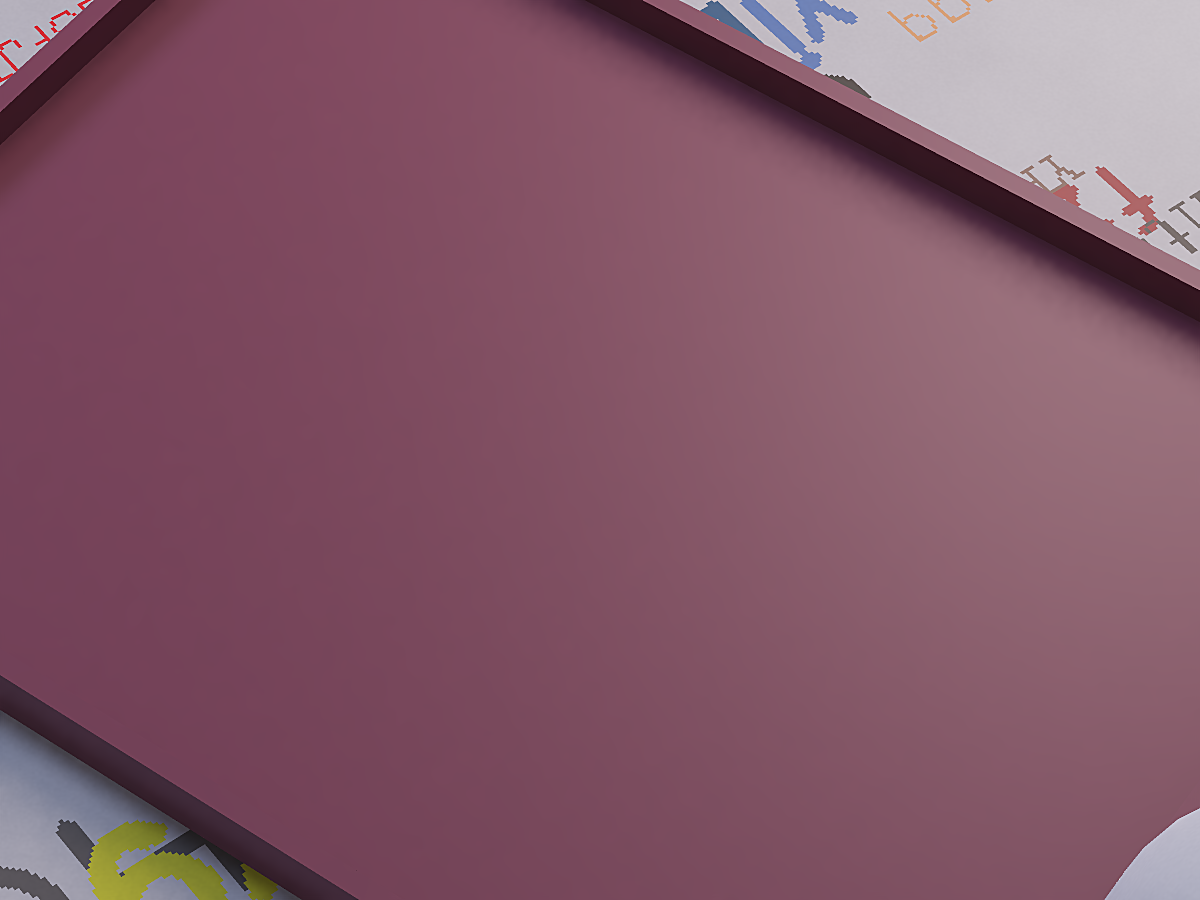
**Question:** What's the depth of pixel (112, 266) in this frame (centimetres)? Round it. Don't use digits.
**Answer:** Sixty-eight centimetres.

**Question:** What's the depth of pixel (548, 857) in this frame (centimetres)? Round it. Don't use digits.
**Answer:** Sixty-one centimetres.

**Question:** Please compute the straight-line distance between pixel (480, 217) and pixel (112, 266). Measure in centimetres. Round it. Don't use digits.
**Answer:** Six centimetres.

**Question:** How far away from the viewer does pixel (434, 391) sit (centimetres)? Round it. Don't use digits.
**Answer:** Sixty-six centimetres.

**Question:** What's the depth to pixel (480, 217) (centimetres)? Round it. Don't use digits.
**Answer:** Sixty-eight centimetres.

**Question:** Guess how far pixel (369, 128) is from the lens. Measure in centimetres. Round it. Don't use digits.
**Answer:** Seventy centimetres.

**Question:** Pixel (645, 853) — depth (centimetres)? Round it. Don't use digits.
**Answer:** Sixty-one centimetres.

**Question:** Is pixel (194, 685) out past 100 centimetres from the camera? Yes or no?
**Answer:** No.

